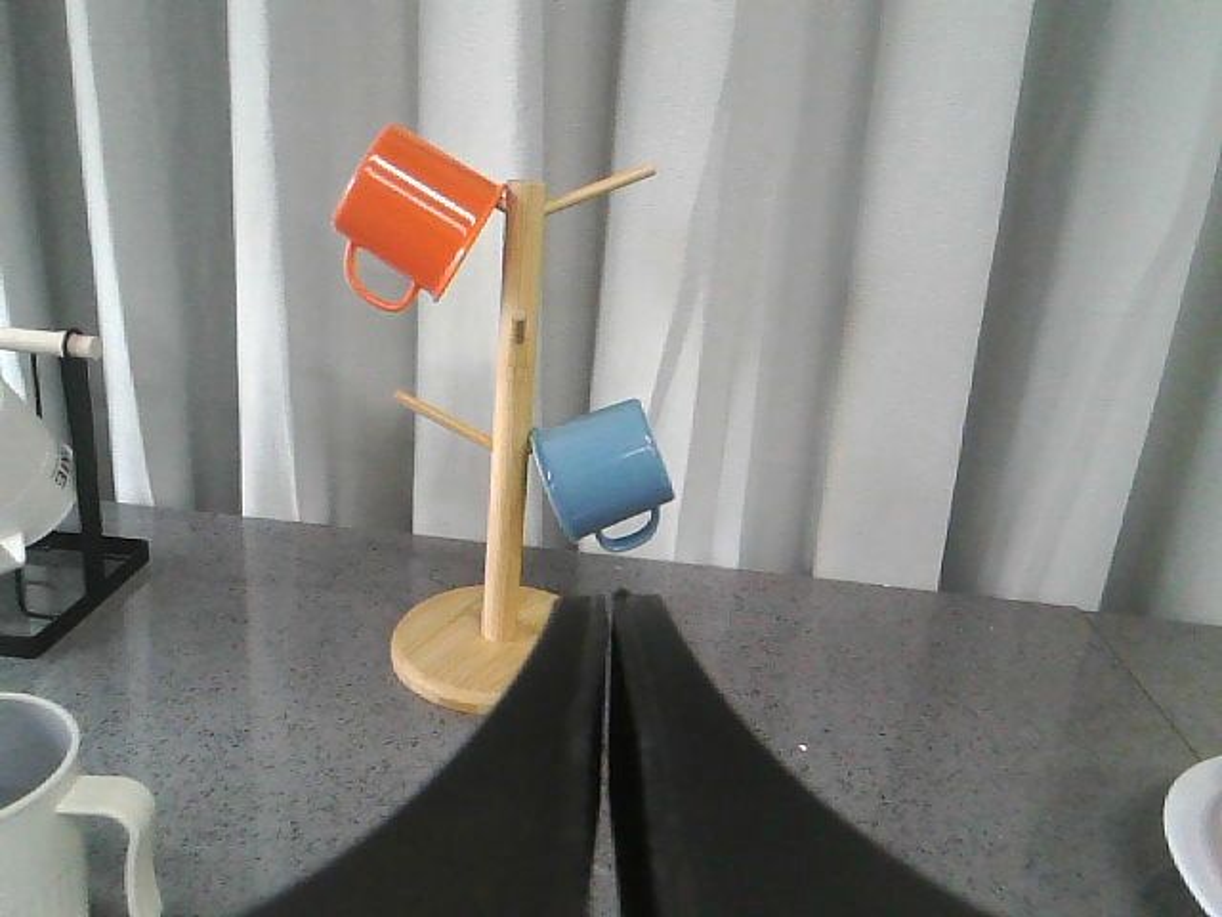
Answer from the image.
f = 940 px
(1) Compared to 0.041 m, is the cup seen at [604, 476] wider? Reply YES or NO.
Solution: YES.
(2) Estimate the camera's range to the cup seen at [604, 476].
Solution: 0.529 m.
(3) Estimate the distance from the camera to the wooden mug tree seen at [464, 640].
Solution: 0.585 m.
